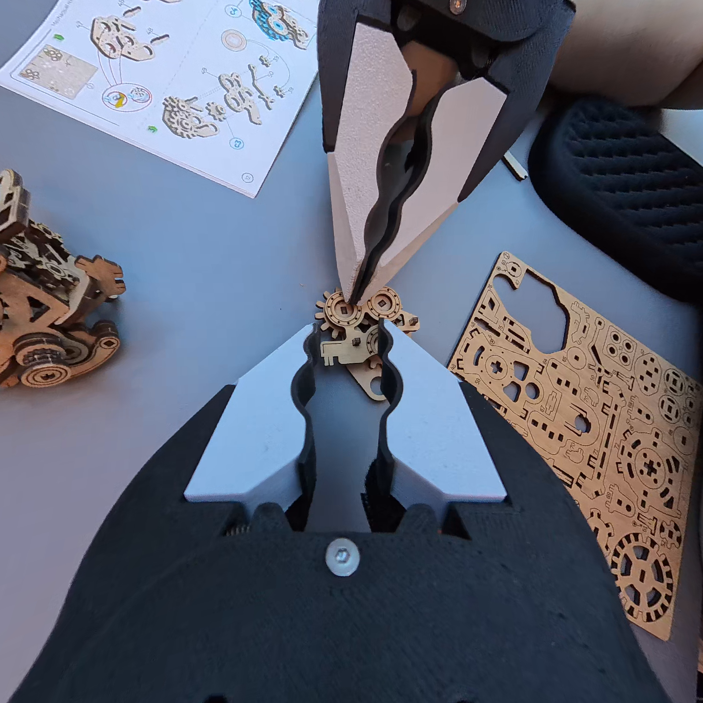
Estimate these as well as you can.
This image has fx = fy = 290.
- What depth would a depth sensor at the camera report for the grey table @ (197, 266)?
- About 6 inches
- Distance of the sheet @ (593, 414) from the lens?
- About 7 inches
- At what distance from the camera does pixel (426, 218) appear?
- About 5 inches
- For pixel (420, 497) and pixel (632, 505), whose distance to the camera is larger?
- Pixel (632, 505)
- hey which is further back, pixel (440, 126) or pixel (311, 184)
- Pixel (311, 184)
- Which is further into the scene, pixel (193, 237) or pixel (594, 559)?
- Pixel (193, 237)
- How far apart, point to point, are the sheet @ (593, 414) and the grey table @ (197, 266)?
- About 10 inches
